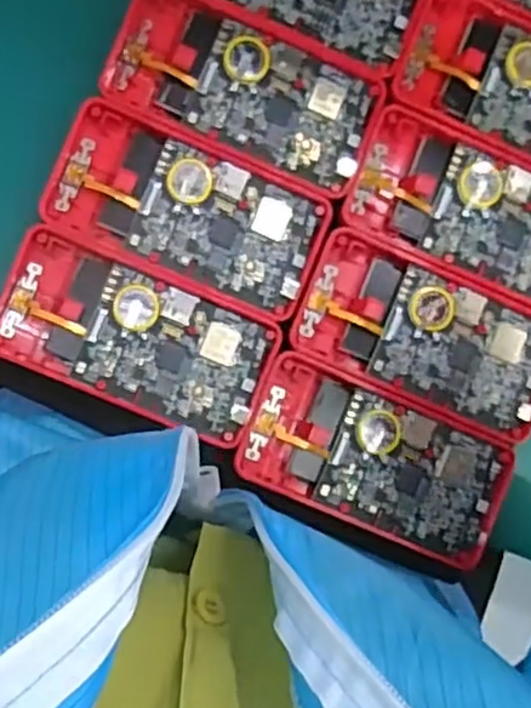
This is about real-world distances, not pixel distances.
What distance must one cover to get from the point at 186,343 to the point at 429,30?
0.189m

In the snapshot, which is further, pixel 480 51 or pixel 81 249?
pixel 480 51

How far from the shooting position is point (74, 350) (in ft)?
1.100

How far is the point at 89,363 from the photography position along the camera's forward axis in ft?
1.100

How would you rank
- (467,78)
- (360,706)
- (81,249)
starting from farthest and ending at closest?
(467,78), (81,249), (360,706)

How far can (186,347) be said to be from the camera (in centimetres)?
34.5

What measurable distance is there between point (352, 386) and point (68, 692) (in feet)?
0.723

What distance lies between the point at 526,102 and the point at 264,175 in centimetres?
13.3

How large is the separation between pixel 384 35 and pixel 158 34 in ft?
0.350

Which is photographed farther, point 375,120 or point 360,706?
point 375,120

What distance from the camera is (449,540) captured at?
1.174 ft

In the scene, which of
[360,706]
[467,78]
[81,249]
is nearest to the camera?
[360,706]

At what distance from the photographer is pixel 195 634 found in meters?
0.237

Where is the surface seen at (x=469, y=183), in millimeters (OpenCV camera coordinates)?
(94, -79, 370)

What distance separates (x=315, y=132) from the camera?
0.364 meters

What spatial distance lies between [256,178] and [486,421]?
156mm

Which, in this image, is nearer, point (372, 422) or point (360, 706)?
point (360, 706)

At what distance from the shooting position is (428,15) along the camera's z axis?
1.238 ft

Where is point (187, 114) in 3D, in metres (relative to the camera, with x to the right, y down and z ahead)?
(-0.036, -0.109, 0.353)

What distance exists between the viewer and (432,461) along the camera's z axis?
35.9 cm

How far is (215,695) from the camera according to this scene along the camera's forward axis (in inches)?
8.67

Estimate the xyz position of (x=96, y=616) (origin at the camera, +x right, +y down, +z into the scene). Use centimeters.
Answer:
(-3.9, 6.1, 17.1)

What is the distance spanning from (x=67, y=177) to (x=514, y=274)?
8.42 inches
